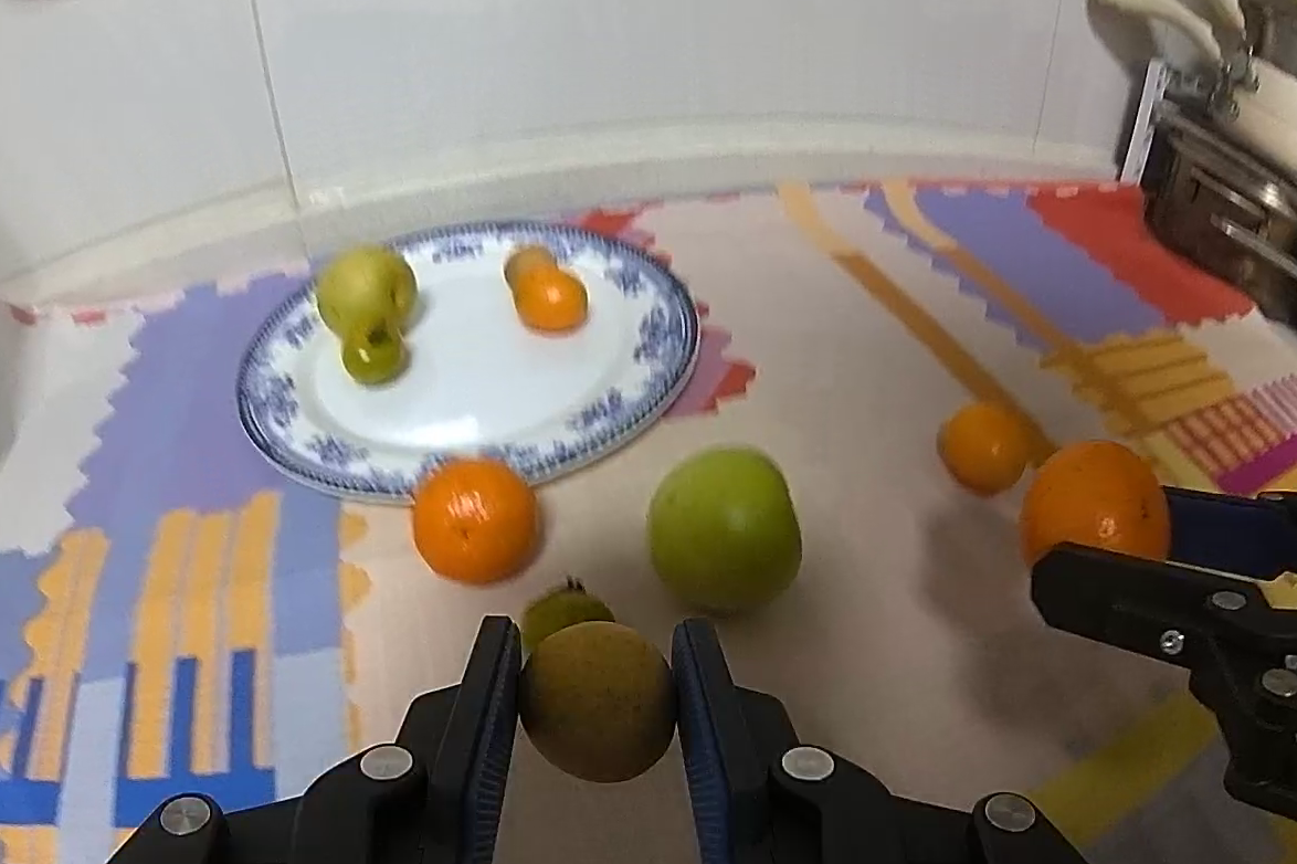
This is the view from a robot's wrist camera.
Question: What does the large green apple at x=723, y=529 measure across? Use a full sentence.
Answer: The large green apple at x=723, y=529 is approximately 0.04 m in width.

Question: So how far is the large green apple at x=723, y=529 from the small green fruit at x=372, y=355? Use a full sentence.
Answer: The distance separating the large green apple at x=723, y=529 and the small green fruit at x=372, y=355 is roughly 0.18 m.

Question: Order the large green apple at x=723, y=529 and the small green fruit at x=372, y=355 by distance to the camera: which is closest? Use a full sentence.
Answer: Of the large green apple at x=723, y=529 and the small green fruit at x=372, y=355, the camera is closer to the large green apple.

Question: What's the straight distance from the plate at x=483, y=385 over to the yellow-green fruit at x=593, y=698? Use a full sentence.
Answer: The estimated distance from the yellow-green fruit at x=593, y=698 to the plate at x=483, y=385 is 0.21 m.

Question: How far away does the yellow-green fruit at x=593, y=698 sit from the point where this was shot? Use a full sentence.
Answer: The distance from the camera to the yellow-green fruit at x=593, y=698 is 0.10 m.

